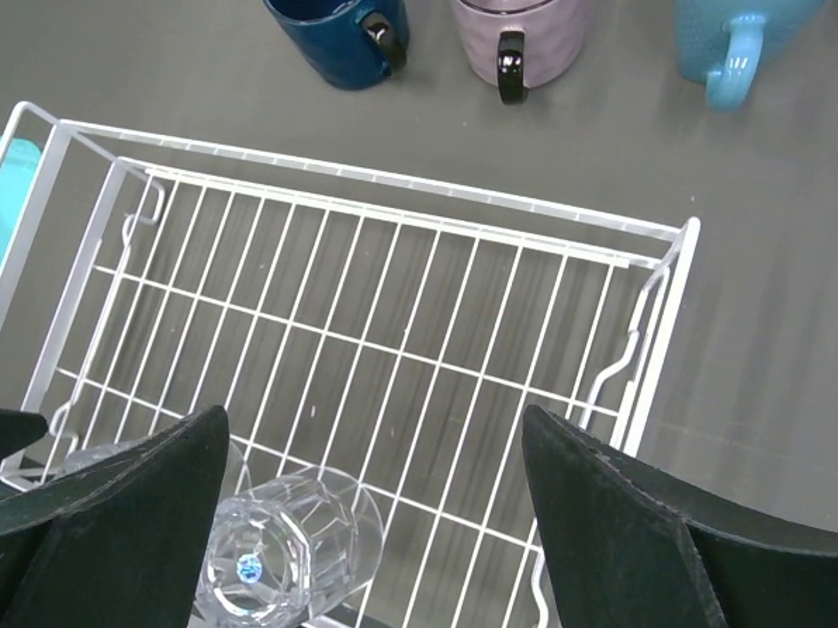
### Suppose the navy mug at column 355, row 41 was accidentally set down in the mauve mug at column 520, row 42's spot. To return it, should it go right or left in this view?
A) right
B) left
B

### If I exchange the positions of the navy mug at column 355, row 41 and the mauve mug at column 520, row 42, which way does the mauve mug at column 520, row 42 travel in this photo, right or left?
A) right
B) left
B

